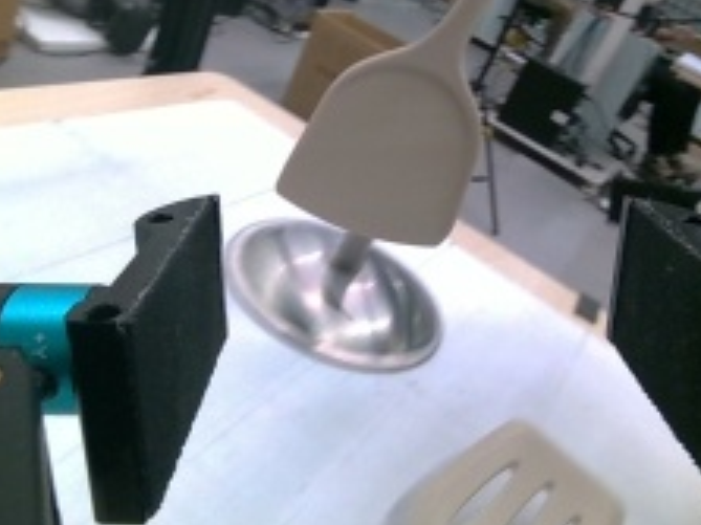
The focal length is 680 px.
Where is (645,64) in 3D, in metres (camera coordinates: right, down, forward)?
(1.364, -0.914, 3.065)

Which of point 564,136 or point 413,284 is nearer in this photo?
point 413,284

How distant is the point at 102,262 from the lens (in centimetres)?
37.3

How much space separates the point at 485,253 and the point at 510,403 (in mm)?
194

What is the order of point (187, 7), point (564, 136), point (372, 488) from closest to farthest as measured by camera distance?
point (372, 488) < point (187, 7) < point (564, 136)

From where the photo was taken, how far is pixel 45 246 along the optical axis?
1.193ft

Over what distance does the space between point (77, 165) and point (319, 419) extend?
0.24 m

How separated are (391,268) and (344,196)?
0.12 meters

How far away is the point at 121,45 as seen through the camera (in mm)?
2151

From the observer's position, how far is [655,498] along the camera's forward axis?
0.40 m

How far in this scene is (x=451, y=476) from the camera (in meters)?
0.30

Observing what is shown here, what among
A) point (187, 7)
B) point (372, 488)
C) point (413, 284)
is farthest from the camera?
point (187, 7)

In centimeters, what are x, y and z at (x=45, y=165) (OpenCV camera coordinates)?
(-19.3, -6.2, 42.7)

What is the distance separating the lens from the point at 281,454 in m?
0.32

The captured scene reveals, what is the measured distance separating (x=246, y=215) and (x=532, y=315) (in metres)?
0.23

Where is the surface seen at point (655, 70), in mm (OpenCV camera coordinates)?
(1451, -912, 3163)

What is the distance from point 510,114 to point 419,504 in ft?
9.37

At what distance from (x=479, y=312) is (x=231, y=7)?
286.1 centimetres

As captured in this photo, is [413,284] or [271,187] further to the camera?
[271,187]

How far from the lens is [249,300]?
0.39 metres

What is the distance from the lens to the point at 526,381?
0.45 metres

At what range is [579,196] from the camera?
2837 millimetres

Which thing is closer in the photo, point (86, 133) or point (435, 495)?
point (435, 495)
